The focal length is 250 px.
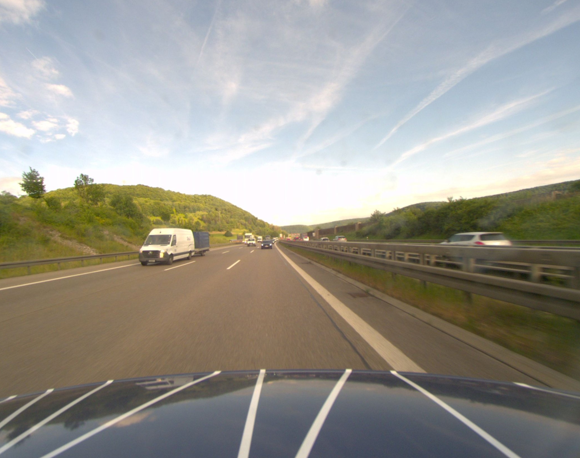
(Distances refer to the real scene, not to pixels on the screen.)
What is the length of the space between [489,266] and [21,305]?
10916mm

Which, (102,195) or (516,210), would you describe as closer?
(516,210)

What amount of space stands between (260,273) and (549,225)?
28.6m

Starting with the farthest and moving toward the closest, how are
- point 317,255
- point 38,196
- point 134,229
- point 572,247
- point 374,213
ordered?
point 374,213, point 134,229, point 38,196, point 317,255, point 572,247

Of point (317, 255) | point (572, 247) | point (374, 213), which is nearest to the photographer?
point (572, 247)

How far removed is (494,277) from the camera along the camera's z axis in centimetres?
576

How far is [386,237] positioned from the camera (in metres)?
53.0

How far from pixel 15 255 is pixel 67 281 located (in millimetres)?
10639

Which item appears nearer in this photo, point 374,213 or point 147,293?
point 147,293

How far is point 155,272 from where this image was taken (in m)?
13.2

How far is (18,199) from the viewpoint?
84.9ft

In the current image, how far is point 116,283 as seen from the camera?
9.52 meters

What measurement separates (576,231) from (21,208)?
176ft

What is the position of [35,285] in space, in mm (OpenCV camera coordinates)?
(-10557, 2316, 9303)

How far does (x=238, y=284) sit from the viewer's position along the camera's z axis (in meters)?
9.21

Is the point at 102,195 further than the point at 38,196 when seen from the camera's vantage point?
Yes

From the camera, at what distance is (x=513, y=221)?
30371mm

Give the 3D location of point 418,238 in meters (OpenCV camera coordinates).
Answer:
(20.33, 1.63, 43.78)

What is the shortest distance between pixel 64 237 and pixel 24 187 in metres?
12.5

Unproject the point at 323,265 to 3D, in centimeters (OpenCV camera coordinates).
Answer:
(166, 196, 1369)

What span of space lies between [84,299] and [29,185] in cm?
3428

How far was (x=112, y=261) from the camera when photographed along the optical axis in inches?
800

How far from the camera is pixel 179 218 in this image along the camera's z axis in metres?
64.4
